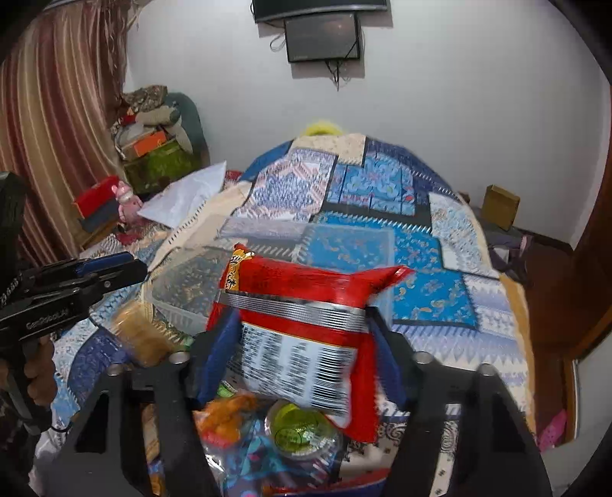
> distance camera the red snack packet seen at <302, 329>
I need it in cm. Return JSON.
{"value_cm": 10.3}
> distance camera pixel <342, 64>
I need it in cm. Return JSON.
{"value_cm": 96.1}
> distance camera pixel <387, 156>
I need it in cm. Return JSON.
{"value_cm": 54.4}
> distance camera pixel <148, 100>
I need it in cm. Return JSON.
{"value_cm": 126.8}
> distance camera pixel <482, 316>
I need it in cm. Return JSON.
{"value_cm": 23.0}
> distance camera pixel <182, 110>
I need it in cm. Return JSON.
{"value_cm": 130.1}
> how far is it pixel <342, 64> to the red snack packet seen at <302, 329>
I need it in cm. Return JSON.
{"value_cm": 138.3}
